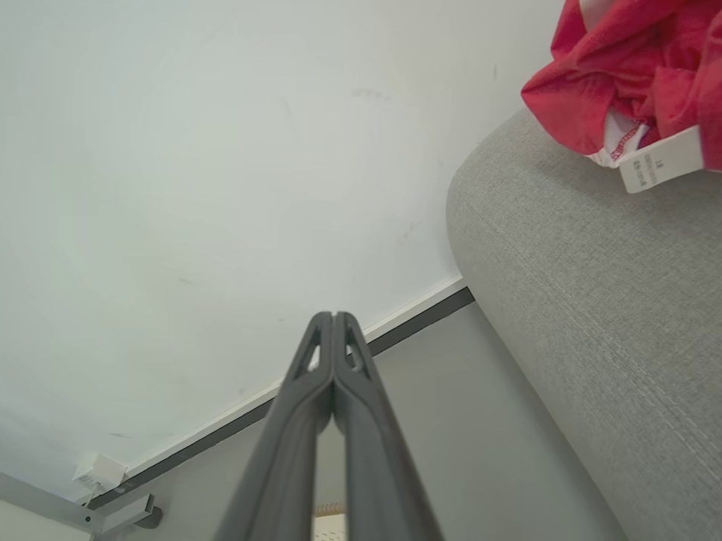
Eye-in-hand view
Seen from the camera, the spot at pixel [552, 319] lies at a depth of 10.2 inches.
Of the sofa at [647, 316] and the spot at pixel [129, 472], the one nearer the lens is the sofa at [647, 316].
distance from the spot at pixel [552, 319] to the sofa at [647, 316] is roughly 2.4 inches
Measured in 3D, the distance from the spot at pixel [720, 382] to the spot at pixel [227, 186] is 23.0 inches.
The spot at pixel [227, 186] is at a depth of 22.4 inches.
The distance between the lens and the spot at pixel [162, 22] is 17.8 inches.
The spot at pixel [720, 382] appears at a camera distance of 6.4 inches.
